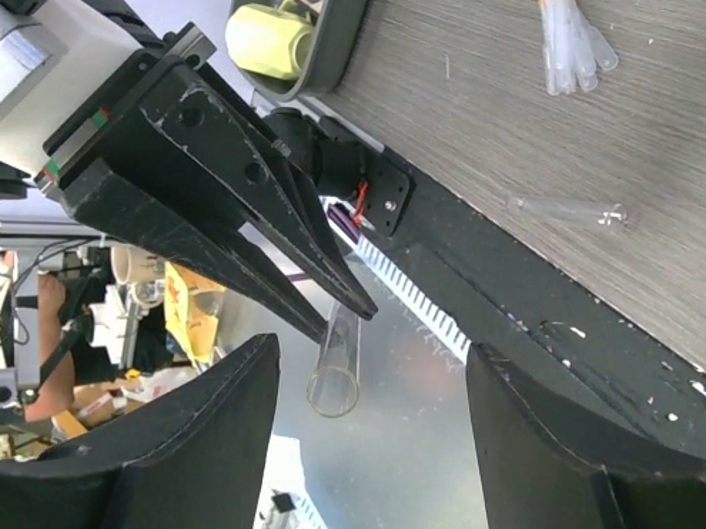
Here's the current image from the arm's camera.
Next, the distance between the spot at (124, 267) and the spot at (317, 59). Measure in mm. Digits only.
585

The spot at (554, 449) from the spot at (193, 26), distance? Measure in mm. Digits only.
185

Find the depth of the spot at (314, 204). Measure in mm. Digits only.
260

